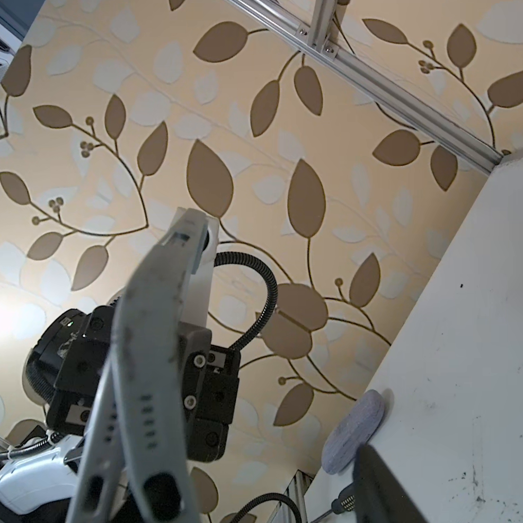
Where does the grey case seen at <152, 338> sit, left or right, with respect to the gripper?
It's left for the grey case seen at <152, 338>.
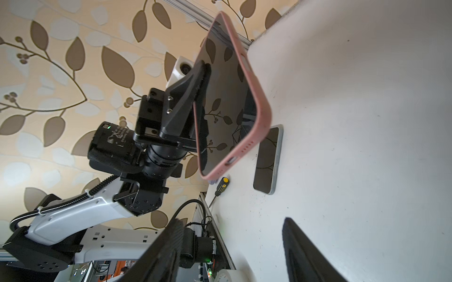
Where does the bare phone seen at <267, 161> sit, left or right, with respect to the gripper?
It's right for the bare phone seen at <267, 161>.
